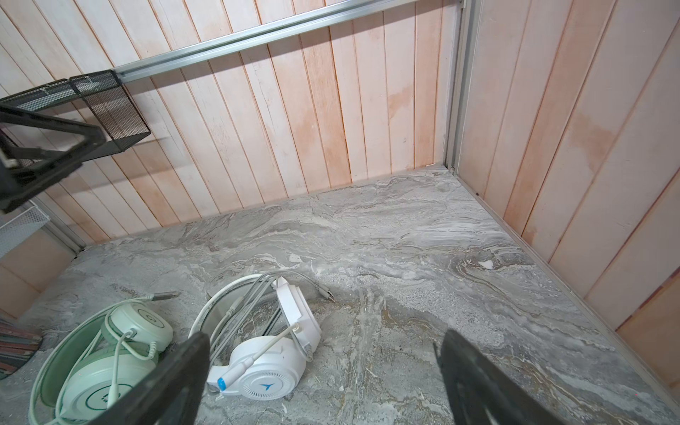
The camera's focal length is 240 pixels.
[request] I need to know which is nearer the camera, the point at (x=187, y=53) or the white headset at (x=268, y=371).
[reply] the white headset at (x=268, y=371)
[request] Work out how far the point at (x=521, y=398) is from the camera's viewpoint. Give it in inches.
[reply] about 2.4 inches
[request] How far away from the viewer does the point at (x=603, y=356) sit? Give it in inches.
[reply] about 11.3 inches
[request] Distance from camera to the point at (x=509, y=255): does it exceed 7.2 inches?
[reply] yep
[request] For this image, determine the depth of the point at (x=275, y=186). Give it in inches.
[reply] about 28.3 inches
